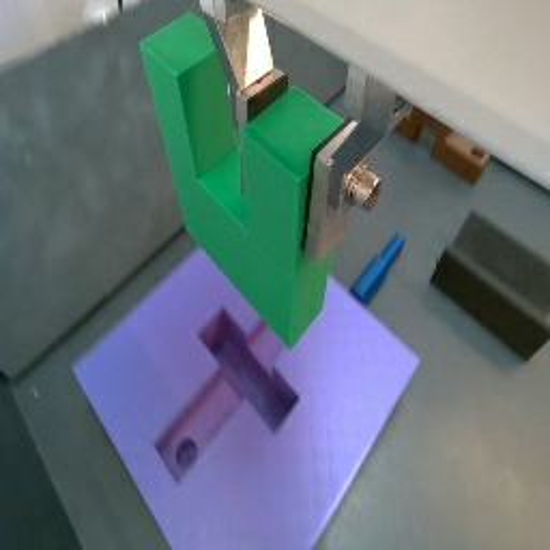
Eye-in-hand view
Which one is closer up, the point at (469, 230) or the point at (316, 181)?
The point at (316, 181) is nearer the lens.
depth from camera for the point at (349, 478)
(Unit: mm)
267 millimetres, roughly.
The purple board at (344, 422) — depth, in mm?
Close to 287 millimetres.
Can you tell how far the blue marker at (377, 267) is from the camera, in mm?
404 millimetres, roughly.
